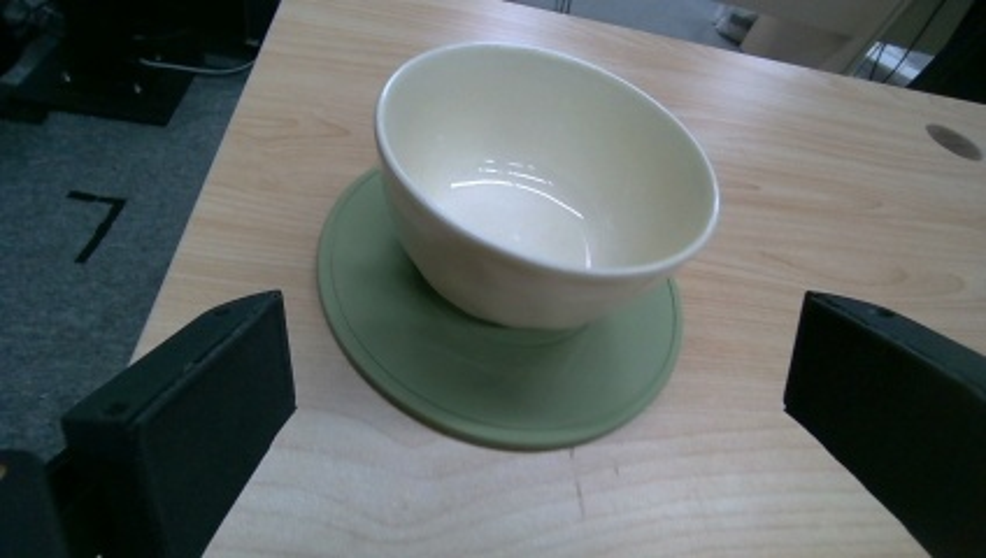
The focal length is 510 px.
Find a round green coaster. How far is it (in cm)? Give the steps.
Pixel: (501, 368)
Endpoints: (316, 266), (656, 393)
Size in the image = sqrt((656 - 316)^2 + (393 - 266)^2) = 363 px
Real size ≈ 14.0 cm
Distance from the camera = focal length * real size / size in the image = 510 * 14.0 / 363 = 19.7 cm
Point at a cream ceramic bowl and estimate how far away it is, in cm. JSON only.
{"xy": [547, 184], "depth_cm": 22.8}
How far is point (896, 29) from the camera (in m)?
1.56
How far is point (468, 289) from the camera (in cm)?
16.4
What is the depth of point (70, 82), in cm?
104.6
